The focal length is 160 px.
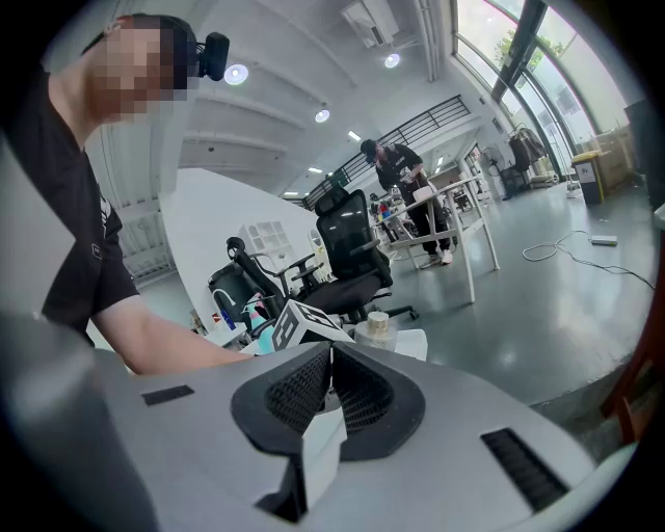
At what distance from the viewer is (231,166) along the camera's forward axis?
5.208 m

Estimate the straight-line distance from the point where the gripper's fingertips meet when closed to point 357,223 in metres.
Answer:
1.058

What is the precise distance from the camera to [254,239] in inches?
112.87

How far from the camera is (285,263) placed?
3255mm

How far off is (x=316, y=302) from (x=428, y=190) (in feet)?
3.528

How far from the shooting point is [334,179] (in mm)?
6413

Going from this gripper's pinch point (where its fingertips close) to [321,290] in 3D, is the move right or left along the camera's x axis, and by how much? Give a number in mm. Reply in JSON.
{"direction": "left", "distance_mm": 62}

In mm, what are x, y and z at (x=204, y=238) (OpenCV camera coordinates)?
(-2022, -409, 2081)

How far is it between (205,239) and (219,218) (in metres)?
0.604

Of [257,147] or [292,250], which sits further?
[257,147]

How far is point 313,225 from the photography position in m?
4.803

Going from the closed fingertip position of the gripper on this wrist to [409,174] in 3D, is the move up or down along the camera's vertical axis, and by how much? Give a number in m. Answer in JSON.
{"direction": "up", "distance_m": 0.990}

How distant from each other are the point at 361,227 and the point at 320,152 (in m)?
7.103

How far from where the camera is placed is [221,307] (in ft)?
4.777

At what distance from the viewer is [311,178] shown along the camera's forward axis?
740.1 cm

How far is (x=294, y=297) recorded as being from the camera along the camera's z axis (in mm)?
1467

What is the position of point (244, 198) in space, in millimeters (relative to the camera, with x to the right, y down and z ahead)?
(-1966, -1487, 3159)

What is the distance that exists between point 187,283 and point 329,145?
7.366 metres

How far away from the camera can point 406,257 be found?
265.7 cm

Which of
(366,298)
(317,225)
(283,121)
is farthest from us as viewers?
(283,121)

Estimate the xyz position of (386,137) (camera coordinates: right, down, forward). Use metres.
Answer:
(2.056, -4.725, 4.728)

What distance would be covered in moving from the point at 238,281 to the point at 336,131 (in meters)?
7.279

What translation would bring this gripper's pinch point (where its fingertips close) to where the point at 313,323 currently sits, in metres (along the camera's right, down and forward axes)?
(-0.012, 0.010, 0.053)

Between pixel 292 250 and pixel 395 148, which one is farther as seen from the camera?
pixel 292 250

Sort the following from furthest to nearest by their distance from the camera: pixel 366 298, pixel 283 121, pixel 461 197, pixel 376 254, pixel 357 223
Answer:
1. pixel 461 197
2. pixel 283 121
3. pixel 357 223
4. pixel 376 254
5. pixel 366 298

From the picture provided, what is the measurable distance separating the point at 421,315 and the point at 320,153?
7651 mm
